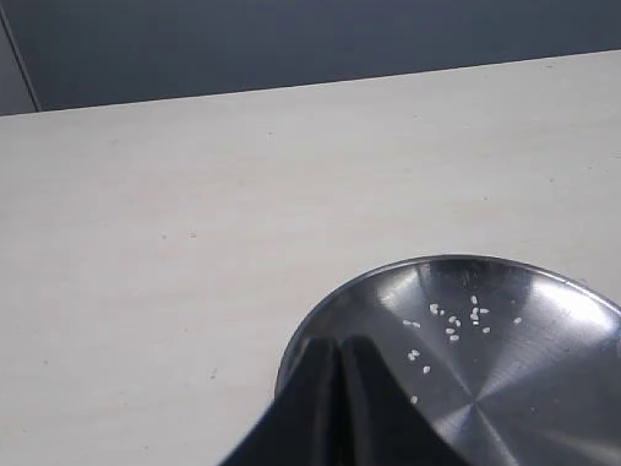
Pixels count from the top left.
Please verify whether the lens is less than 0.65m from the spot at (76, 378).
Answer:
yes
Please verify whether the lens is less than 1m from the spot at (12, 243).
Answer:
yes
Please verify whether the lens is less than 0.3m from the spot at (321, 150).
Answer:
no
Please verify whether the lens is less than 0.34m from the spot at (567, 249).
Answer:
no
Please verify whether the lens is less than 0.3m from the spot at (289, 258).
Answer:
no
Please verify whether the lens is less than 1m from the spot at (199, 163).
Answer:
yes
